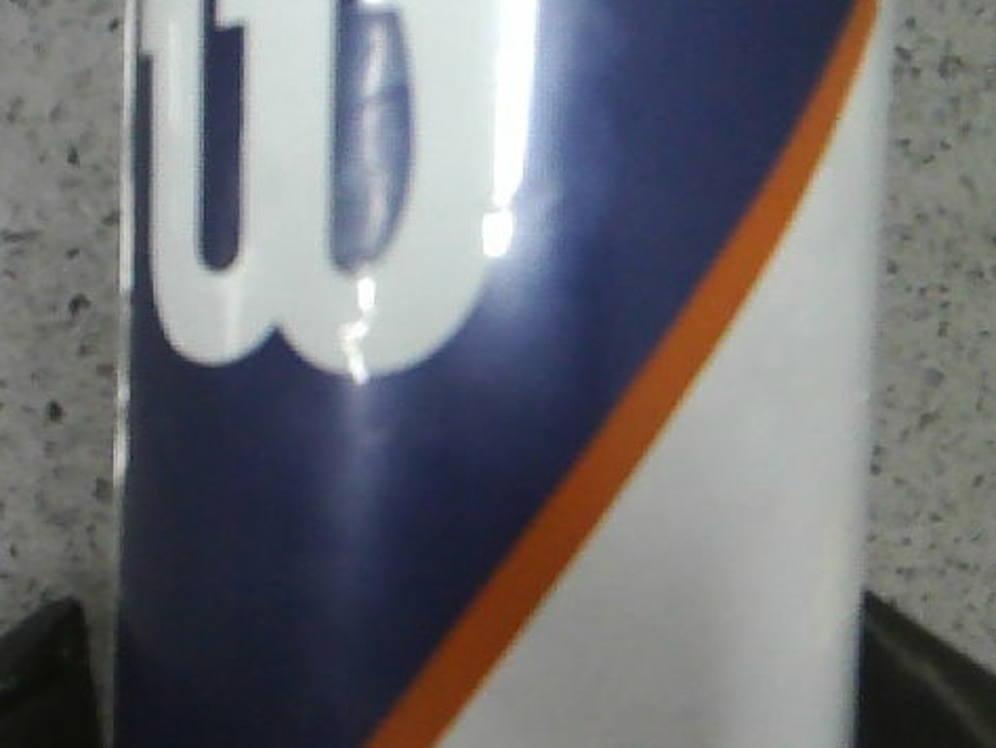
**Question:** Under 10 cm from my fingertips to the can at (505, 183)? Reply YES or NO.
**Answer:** YES.

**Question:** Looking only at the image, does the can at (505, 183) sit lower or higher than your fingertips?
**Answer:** Higher.

